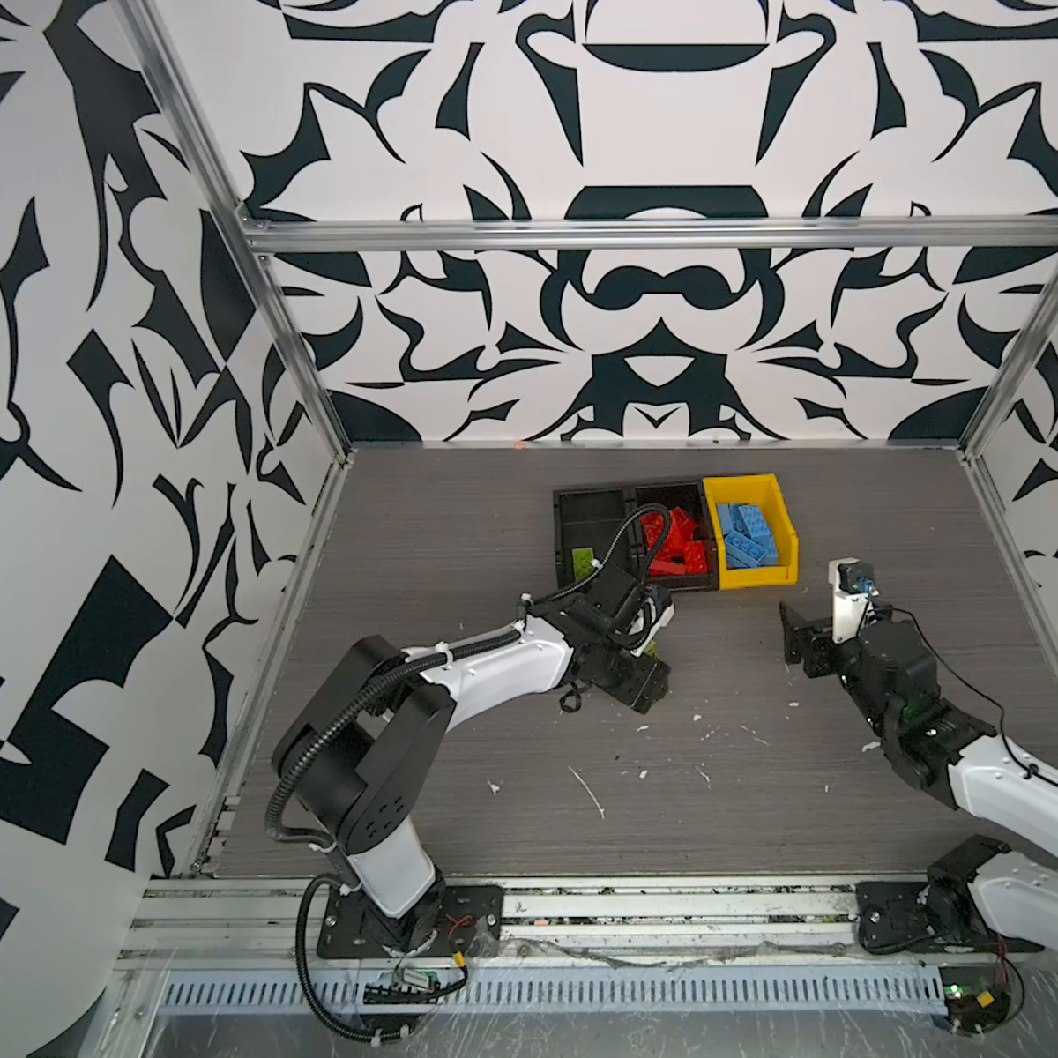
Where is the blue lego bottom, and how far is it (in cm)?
(750, 543), 104.7 cm
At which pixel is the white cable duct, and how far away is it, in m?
(800, 989), 0.717 m
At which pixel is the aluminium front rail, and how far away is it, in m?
(175, 925), 0.765 m
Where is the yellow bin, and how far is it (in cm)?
(758, 541), 106.0 cm
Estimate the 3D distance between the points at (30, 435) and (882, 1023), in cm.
102.6
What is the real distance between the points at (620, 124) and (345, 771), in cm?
80.3
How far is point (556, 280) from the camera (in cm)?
103.3
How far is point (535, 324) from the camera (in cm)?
109.5
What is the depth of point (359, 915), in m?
0.752
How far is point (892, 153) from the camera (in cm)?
88.2
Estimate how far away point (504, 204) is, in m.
0.940
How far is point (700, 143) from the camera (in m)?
0.880
